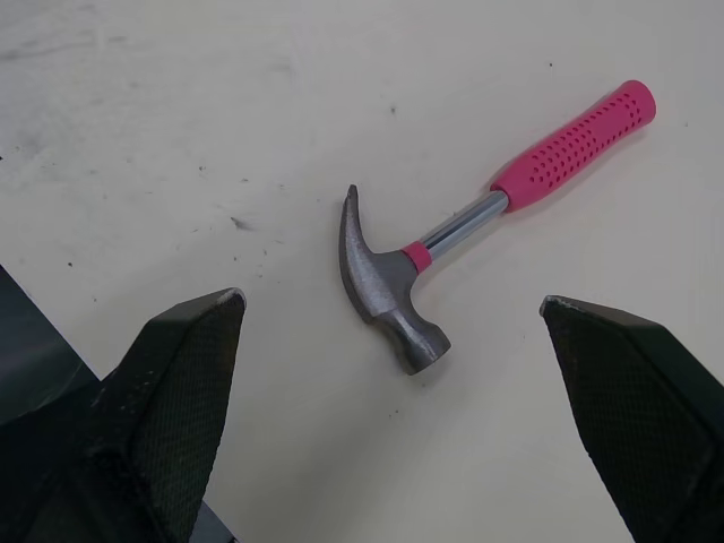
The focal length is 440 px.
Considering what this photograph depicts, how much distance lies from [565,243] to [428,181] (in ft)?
0.226

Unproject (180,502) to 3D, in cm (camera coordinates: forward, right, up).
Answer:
(6.8, -2.8, -3.5)

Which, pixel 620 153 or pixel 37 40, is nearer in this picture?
pixel 37 40

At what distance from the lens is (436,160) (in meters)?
0.200

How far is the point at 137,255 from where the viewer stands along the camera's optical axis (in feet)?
0.546

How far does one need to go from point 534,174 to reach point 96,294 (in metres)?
0.182

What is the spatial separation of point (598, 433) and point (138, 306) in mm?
151

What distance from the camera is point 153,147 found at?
7.03 inches

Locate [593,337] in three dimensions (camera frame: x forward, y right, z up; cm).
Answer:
(8.2, 4.3, -1.2)

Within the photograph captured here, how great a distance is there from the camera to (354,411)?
0.165 m

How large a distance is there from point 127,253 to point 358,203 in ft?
0.303

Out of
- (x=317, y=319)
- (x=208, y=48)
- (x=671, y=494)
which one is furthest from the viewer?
(x=208, y=48)

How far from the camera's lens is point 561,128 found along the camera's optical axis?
0.217 meters

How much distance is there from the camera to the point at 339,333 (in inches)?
6.75

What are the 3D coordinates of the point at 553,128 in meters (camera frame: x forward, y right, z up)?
(0.216, 0.094, 0.072)

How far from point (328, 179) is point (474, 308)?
0.082 m

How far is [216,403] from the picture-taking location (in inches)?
3.32

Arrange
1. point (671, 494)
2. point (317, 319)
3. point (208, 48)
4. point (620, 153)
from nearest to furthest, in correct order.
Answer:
1. point (671, 494)
2. point (317, 319)
3. point (208, 48)
4. point (620, 153)

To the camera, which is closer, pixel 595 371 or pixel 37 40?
pixel 595 371

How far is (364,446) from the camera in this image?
0.162 m

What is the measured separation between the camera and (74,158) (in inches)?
6.76

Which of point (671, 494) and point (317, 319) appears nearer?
point (671, 494)

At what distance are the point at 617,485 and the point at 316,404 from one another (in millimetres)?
107
